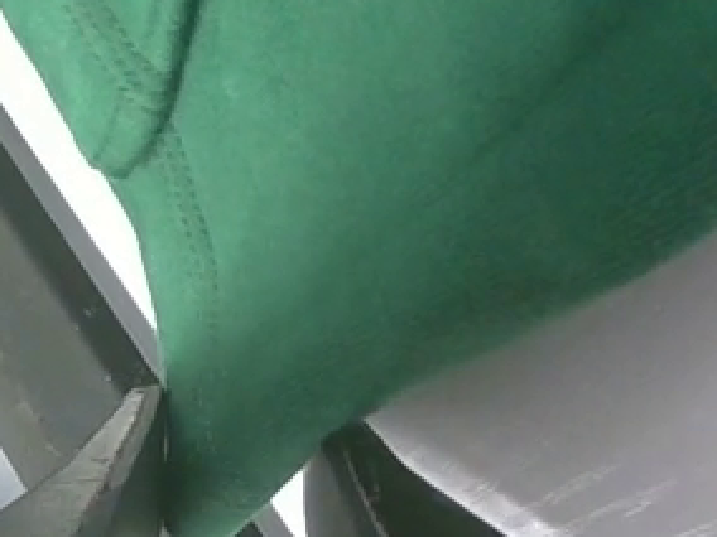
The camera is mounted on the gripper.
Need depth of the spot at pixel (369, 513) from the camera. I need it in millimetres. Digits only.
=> 98
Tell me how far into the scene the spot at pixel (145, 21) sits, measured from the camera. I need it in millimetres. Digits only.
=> 138
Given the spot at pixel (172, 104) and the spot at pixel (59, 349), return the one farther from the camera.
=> spot at pixel (59, 349)
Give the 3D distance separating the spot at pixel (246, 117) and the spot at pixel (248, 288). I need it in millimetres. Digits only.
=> 24
